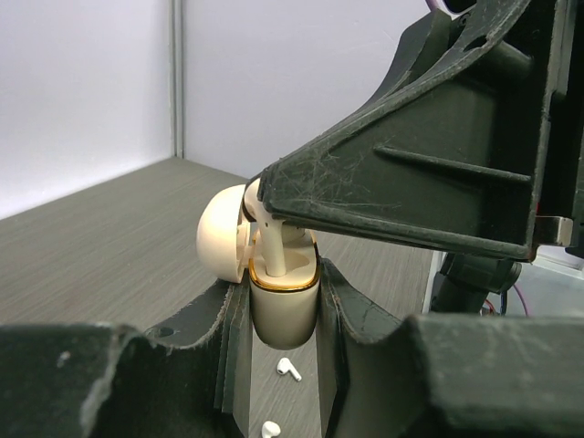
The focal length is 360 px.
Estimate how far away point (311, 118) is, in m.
0.818
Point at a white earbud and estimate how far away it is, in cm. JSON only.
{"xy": [285, 367], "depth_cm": 41.4}
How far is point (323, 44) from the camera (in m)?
0.745
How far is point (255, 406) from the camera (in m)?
0.374
